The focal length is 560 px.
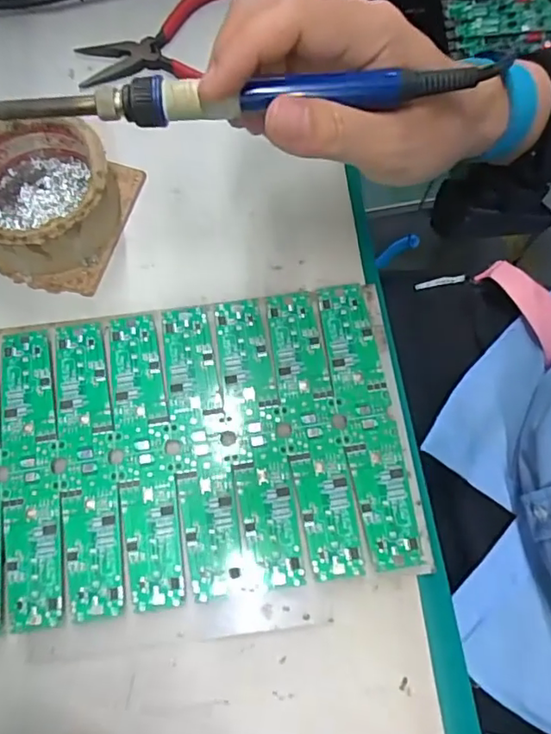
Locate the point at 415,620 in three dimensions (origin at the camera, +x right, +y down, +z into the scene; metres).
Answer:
(0.068, 0.123, 0.279)

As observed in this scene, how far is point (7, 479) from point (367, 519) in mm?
182

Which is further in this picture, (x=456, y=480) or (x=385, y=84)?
(x=456, y=480)

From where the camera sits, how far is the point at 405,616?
27.9cm

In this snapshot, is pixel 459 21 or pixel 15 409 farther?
pixel 459 21

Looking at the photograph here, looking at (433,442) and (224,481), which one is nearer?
(224,481)

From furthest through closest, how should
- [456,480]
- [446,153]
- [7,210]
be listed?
1. [456,480]
2. [7,210]
3. [446,153]

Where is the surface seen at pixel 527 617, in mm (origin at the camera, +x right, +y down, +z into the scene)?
(198, 197, 455)

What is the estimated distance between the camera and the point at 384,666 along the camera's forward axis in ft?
0.89

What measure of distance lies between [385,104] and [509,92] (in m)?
0.09

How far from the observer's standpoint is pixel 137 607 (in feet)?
0.88

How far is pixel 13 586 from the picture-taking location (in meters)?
0.27

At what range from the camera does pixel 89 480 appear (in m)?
0.28

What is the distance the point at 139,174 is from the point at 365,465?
0.22 metres

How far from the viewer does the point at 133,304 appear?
0.32 metres

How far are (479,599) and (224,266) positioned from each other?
0.34 meters

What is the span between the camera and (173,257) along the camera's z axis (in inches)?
12.91

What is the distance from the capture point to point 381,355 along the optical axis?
309mm

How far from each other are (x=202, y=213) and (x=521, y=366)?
0.30 metres

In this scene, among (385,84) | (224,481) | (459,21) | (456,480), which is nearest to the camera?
(385,84)

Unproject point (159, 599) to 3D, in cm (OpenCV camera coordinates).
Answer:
(-5.6, 11.1, 26.8)

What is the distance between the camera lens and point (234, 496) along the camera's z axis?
0.927 feet

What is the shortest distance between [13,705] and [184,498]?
121mm
